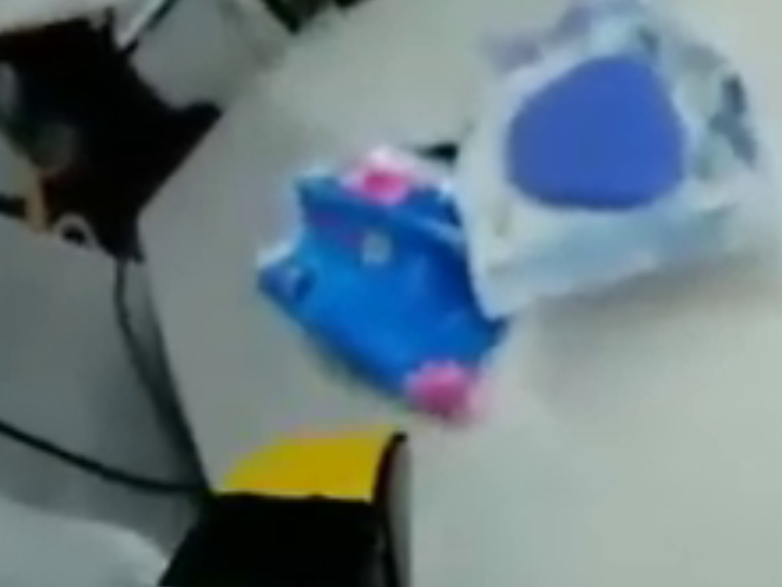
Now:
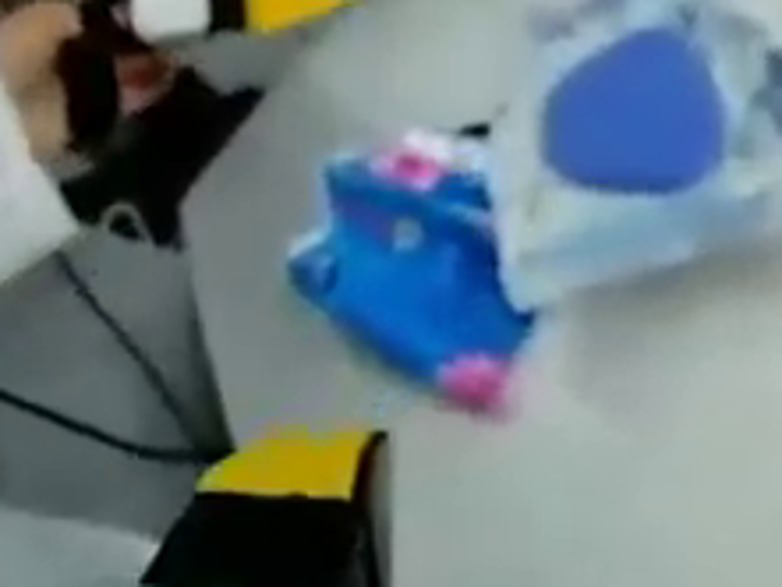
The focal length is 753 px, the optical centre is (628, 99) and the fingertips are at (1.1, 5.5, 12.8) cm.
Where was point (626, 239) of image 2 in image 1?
[591, 253]
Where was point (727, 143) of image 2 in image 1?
[686, 163]
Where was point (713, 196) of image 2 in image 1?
[673, 213]
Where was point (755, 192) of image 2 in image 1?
[714, 210]
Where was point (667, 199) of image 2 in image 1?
[629, 216]
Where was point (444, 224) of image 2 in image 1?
[414, 238]
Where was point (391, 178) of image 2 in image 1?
[361, 193]
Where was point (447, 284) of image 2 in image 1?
[418, 295]
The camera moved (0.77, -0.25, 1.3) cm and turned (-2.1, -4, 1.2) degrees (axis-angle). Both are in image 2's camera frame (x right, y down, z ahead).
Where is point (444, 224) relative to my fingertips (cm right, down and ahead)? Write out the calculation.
Same point in image 1: (414, 238)
Lens distortion: too large to triangulate
Depth ≈ 29.9 cm
Right of the camera ≈ -7.6 cm
Down from the camera ≈ 5.1 cm
From the fingertips = (right, down, depth) - fingertips = (-7.6, 5.1, 29.9) - (1.1, 5.5, 12.8) = (-8.7, -0.4, 17.1) cm
Is that point where the fingertips would close? no
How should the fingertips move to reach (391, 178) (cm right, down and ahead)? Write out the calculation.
Same point in image 1: (361, 193)
Lens distortion: too large to triangulate
Depth ≈ 31.6 cm
Right of the camera ≈ -10.4 cm
Down from the camera ≈ 3.4 cm
From the fingertips = (right, down, depth) - fingertips = (-10.4, 3.4, 31.6) - (1.1, 5.5, 12.8) = (-11.5, -2.1, 18.8) cm
Is that point where the fingertips would close? no
